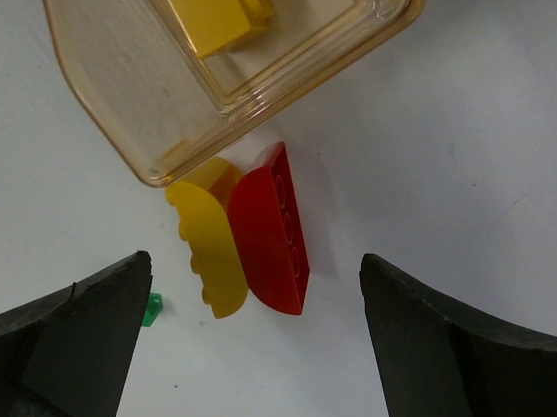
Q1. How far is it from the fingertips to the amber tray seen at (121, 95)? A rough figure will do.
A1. 0.07 m

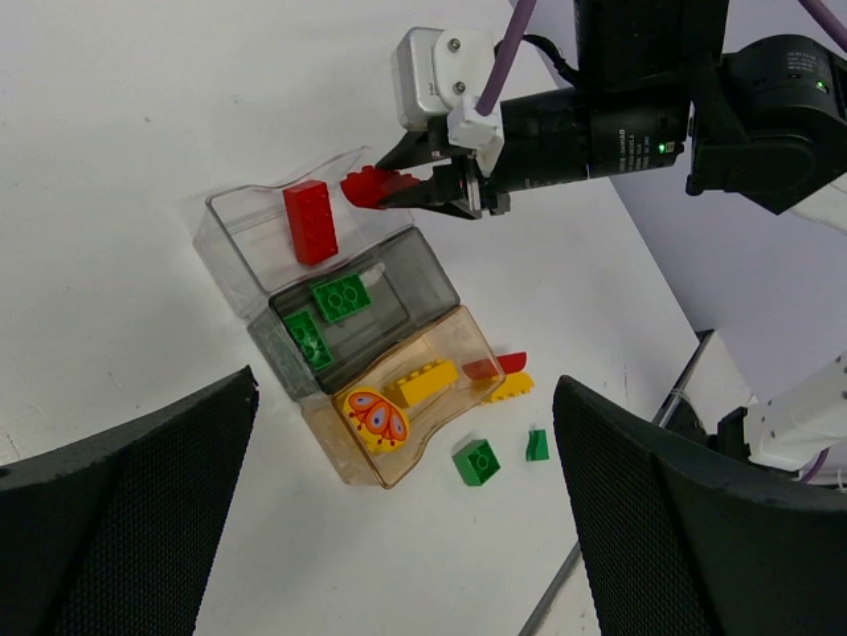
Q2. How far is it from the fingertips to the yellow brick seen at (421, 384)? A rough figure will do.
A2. 0.30 m

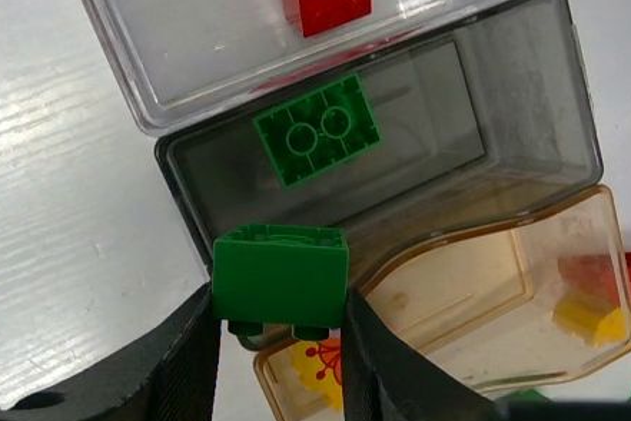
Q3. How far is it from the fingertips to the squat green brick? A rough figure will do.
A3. 0.10 m

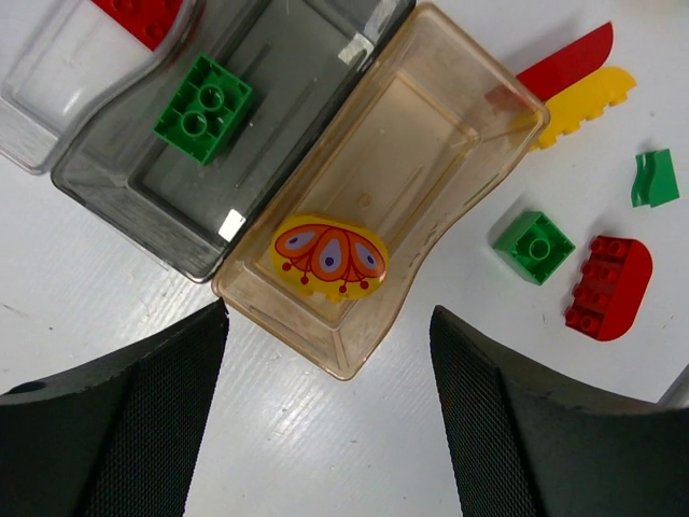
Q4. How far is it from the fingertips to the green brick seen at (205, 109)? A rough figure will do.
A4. 0.14 m

